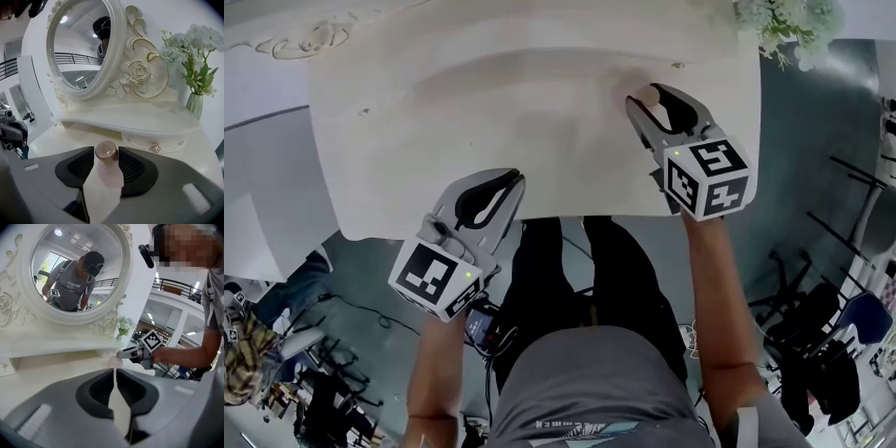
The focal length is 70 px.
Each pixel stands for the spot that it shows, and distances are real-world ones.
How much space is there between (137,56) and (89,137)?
0.340 metres

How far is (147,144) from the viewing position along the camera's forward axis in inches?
5.39

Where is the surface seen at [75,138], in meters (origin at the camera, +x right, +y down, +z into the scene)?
(-0.177, 0.130, 0.277)

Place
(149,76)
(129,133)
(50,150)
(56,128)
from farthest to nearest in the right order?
1. (56,128)
2. (50,150)
3. (149,76)
4. (129,133)

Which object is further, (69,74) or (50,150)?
(69,74)

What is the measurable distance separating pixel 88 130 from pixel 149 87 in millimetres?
309

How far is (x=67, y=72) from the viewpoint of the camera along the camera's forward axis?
3058 millimetres

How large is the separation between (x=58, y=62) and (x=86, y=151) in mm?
4835

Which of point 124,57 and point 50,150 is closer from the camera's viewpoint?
point 124,57

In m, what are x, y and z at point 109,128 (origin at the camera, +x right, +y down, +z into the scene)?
(-0.007, 0.041, 0.159)

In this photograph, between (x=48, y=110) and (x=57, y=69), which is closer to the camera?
(x=57, y=69)

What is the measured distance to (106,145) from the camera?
9.3 centimetres

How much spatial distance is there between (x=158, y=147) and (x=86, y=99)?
0.330 meters

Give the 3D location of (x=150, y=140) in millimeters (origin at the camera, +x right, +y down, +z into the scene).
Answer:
(87, 64, 130)

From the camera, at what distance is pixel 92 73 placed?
16.058 ft

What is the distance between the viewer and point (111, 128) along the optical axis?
0.154 m

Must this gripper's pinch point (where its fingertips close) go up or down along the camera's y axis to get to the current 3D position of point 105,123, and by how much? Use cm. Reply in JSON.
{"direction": "up", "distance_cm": 2.4}

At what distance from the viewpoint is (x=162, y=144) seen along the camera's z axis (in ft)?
0.396

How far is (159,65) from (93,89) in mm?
240

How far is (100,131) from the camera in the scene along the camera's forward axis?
0.280 m

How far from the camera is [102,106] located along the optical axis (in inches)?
11.53

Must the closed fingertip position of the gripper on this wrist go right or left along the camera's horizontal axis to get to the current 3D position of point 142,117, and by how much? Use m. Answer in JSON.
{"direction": "right", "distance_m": 0.088}

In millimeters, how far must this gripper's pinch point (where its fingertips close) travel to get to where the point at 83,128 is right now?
272

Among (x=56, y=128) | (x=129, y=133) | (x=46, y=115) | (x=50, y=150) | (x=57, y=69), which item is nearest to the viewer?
(x=129, y=133)

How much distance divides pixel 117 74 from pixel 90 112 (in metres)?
0.179

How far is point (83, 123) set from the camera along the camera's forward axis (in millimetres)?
221

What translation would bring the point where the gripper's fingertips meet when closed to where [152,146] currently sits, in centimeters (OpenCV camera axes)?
(10.4, 1.9, 1.7)
